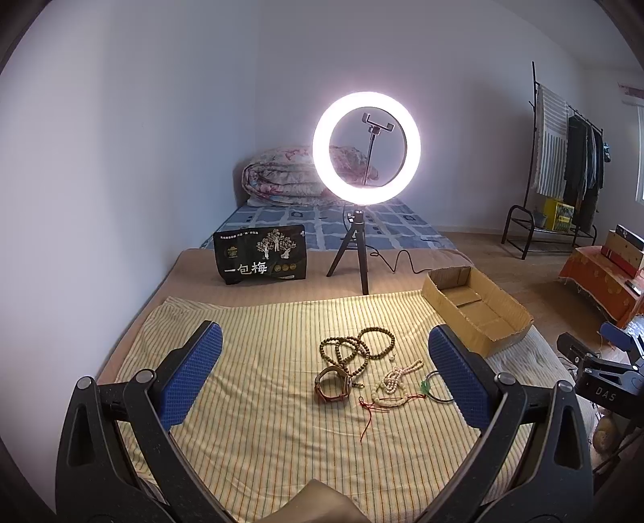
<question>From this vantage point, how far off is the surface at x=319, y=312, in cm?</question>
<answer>53.1 centimeters</answer>
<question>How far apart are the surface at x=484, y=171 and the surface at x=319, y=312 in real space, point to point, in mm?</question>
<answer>2056 millimeters</answer>
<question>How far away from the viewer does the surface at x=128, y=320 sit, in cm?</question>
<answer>43.5 centimeters</answer>
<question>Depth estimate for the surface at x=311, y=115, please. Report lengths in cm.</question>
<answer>156.9 centimeters</answer>
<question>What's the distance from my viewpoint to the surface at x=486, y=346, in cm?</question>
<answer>36.1 centimeters</answer>
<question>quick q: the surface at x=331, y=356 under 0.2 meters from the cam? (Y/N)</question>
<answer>N</answer>
